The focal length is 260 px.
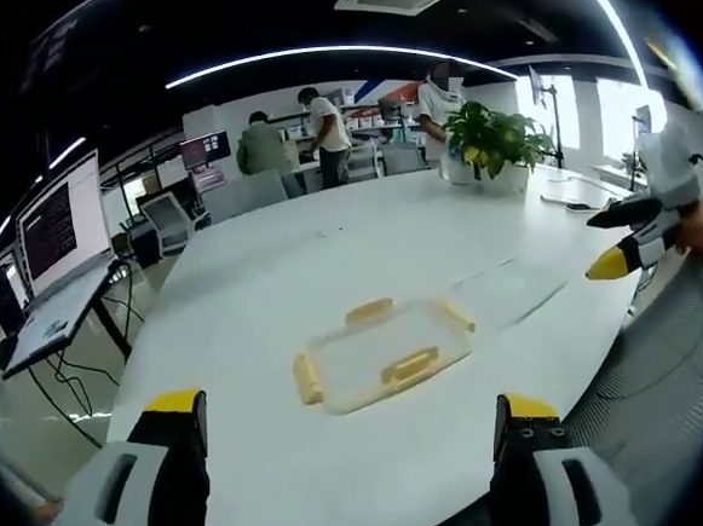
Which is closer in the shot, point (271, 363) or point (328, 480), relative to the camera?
point (328, 480)

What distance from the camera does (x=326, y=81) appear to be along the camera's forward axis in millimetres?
4548

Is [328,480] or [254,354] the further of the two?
[254,354]

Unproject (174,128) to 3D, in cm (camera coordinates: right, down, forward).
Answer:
(-379.9, -296.6, 398.3)

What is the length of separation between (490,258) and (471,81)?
6585 millimetres

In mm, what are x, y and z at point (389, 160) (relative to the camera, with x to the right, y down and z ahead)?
(418, -1165, 2713)

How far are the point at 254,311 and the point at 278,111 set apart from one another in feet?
17.797

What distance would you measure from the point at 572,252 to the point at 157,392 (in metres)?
0.749

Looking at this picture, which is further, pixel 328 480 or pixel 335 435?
pixel 335 435

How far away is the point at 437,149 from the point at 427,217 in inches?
47.31

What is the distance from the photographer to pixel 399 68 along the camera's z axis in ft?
14.373

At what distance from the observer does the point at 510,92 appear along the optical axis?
3870 mm

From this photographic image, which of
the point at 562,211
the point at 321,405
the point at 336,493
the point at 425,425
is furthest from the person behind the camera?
the point at 562,211

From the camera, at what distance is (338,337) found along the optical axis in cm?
30.1

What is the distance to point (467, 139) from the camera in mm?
693

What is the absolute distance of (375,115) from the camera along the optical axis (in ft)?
15.038

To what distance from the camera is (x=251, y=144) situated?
7.295 feet

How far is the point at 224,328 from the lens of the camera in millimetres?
355

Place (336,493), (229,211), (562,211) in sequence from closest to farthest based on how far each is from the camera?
(336,493) → (562,211) → (229,211)

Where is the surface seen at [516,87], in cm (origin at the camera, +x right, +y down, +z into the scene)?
(354.3, -391.3, 371.7)

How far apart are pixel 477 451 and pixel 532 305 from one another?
0.218m

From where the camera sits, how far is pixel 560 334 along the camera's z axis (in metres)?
0.223

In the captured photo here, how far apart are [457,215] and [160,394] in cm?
71.8
